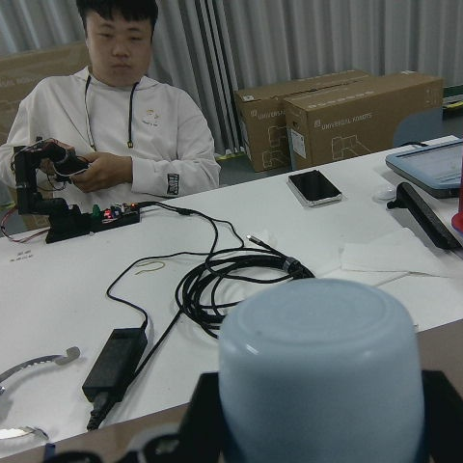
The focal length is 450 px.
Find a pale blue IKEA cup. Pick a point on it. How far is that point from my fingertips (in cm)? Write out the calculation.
Where the fingertips would meet: at (320, 393), depth ≈ 16.0 cm
Pale blue IKEA cup: at (320, 383), depth ≈ 10.7 cm
Ahead = object depth - fingertip depth = 10.7 - 16.0 = -5.3 cm
Right of the fingertips ≈ -0.4 cm
Down from the fingertips ≈ -2.1 cm
Total distance = sqrt(ahead^2 + right^2 + down^2) = sqrt((-5.3)^2 + (-0.4)^2 + (-2.1)^2) = 5.7 cm
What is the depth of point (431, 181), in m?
0.89
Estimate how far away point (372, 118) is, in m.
2.64
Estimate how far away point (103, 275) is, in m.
0.82
